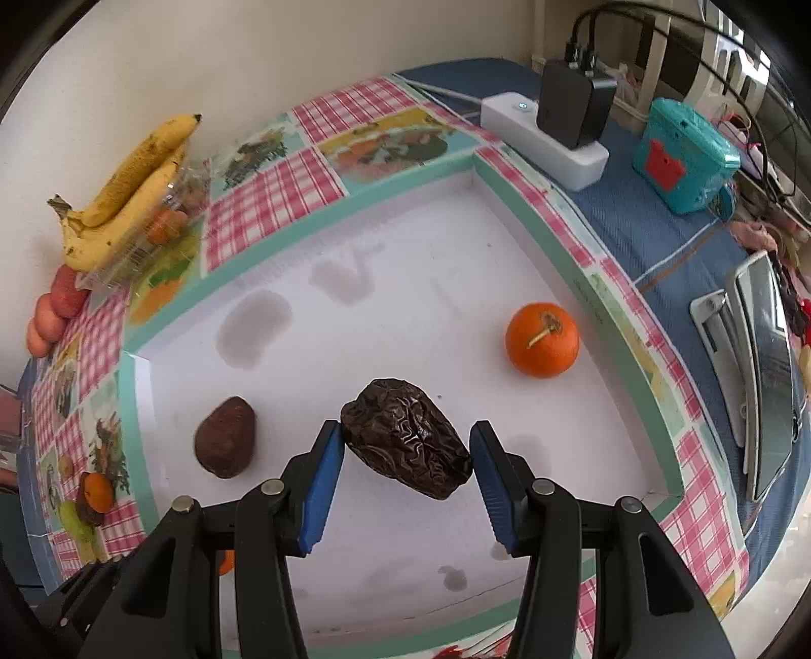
Going straight to the dark wrinkled fruit at 393,426 from the little orange at 542,339, does the wrist move toward the image's right or left side? -> left
If the little orange at 542,339 tows the dark wrinkled fruit at 393,426 behind it, which way is the pair heading in the image, left or right? -> right
